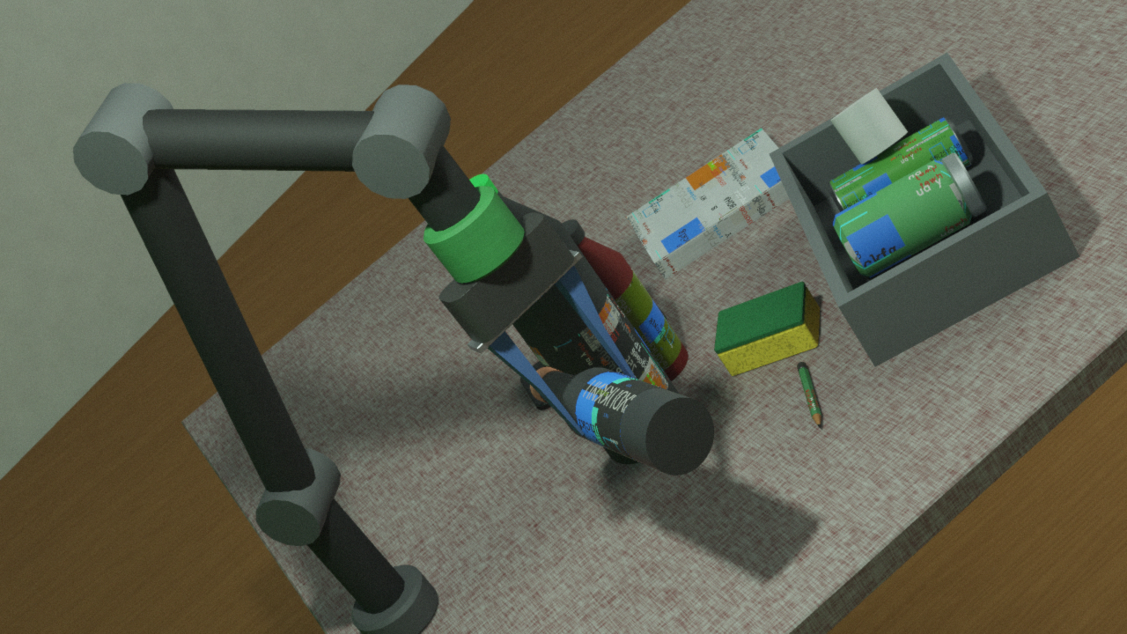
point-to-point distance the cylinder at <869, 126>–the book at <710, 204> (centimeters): 24
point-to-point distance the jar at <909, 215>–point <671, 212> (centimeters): 36
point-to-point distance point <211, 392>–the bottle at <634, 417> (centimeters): 279
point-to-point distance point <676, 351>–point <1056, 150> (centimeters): 40
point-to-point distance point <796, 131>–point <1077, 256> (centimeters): 48
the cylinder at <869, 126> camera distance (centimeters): 176
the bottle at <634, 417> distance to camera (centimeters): 141
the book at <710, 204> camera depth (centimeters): 195
